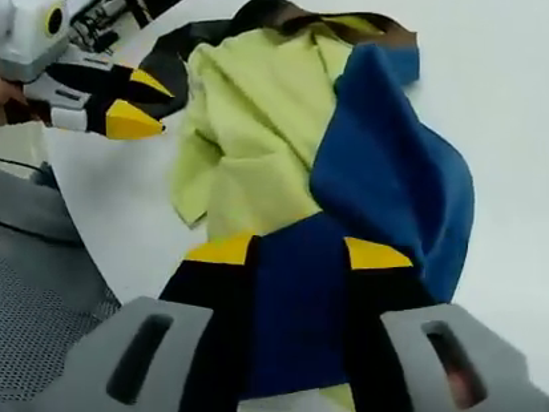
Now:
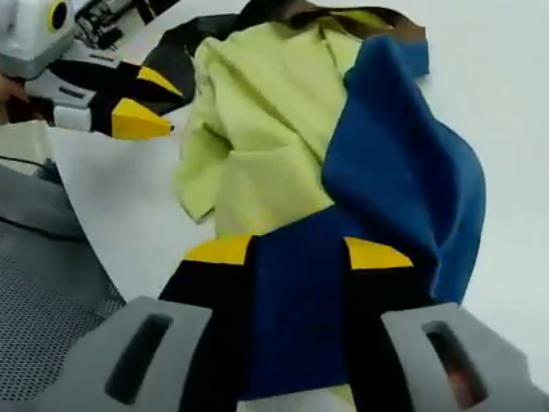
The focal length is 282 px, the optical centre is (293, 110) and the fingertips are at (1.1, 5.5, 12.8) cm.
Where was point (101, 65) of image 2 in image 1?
[96, 68]
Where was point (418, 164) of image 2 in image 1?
[405, 171]
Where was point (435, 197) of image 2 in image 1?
[422, 204]
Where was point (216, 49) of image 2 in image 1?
[208, 55]
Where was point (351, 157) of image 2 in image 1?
[339, 165]
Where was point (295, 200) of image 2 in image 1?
[283, 207]
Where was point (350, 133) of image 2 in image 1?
[338, 141]
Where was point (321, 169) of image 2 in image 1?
[308, 176]
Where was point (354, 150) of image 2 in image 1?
[342, 158]
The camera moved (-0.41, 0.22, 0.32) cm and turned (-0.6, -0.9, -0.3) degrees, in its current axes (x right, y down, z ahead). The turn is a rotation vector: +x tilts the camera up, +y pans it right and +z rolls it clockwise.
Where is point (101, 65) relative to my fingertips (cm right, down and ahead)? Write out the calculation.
In image 1: (96, 68)
Lens distortion: too large to triangulate
Depth ≈ 21.2 cm
Right of the camera ≈ -17.5 cm
Down from the camera ≈ -4.1 cm
From the fingertips = (right, down, depth) - fingertips = (-17.5, -4.1, 21.2) - (1.1, 5.5, 12.8) = (-18.6, -9.6, 8.4) cm
Between the fingers? no
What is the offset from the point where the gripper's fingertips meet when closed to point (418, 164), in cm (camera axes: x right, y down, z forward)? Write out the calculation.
In image 1: (405, 171)
Lens distortion: too large to triangulate
Depth ≈ 14.7 cm
Right of the camera ≈ 7.1 cm
Down from the camera ≈ 3.0 cm
From the fingertips = (right, down, depth) - fingertips = (7.1, 3.0, 14.7) - (1.1, 5.5, 12.8) = (6.0, -2.5, 1.9) cm
Between the fingers? no
